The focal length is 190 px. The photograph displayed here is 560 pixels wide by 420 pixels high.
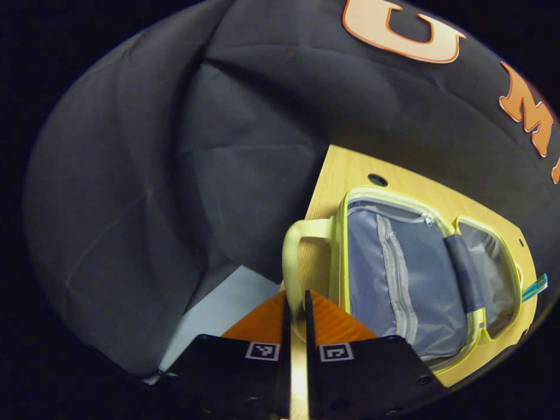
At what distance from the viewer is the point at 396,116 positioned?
14.48 inches

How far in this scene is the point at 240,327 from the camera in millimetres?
93

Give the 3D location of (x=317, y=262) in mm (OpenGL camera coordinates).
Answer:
(43, -70, -210)

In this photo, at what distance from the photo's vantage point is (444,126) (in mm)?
316

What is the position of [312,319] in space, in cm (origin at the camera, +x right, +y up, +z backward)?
(2.0, -8.3, -10.3)

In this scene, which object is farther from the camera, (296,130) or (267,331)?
(296,130)

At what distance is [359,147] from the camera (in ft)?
1.576

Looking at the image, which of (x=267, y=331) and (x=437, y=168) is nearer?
(x=267, y=331)

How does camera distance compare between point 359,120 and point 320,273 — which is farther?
point 359,120

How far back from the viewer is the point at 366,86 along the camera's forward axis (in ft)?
1.071

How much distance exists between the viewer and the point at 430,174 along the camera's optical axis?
44.8cm

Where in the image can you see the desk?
[347, 169]

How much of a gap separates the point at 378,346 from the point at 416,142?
1.897 feet

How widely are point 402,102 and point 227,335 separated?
0.579 m

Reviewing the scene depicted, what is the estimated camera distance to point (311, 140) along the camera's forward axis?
0.483 metres

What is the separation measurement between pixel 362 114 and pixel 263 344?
0.543 m

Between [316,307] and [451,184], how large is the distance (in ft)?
2.185

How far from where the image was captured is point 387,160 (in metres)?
0.476
